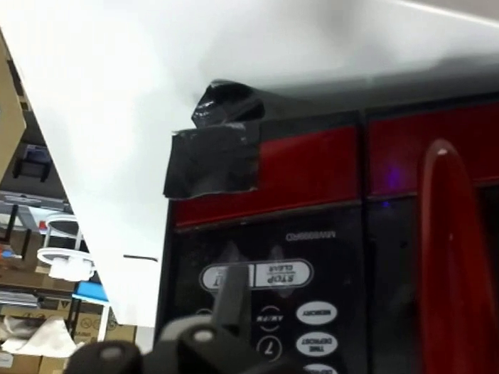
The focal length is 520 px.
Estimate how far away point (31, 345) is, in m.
2.826
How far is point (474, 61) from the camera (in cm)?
24.8
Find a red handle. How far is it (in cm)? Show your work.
Pixel: (457, 278)
Endpoints: (418, 270), (491, 267)
Size in pixels = √((491 - 418)² + (270 - 267)²) = 73 px
True size ≈ 2.5 cm
Depth = focal length × true size / size in pixels = 520 × 2.5 / 73 = 17.8 cm
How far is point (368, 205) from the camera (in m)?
0.232
